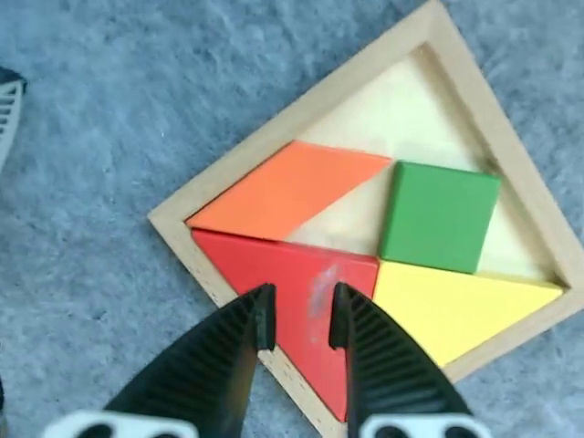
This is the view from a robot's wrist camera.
Q1. Depth reading at point 427,30? Reply in plain English.
A1. Its depth is about 13.1 cm.

Q2. Between point 473,269 and point 544,123, how far is it? Reply in plain English.
A2. Roughly 5.7 cm.

Q3. Point 190,252 is how far from point 427,30? Reply in plain English.
A3. Roughly 10.9 cm.

Q4. What's the camera's distance to point 544,123? Reply in plain English.
A4. It's about 14.5 cm away.

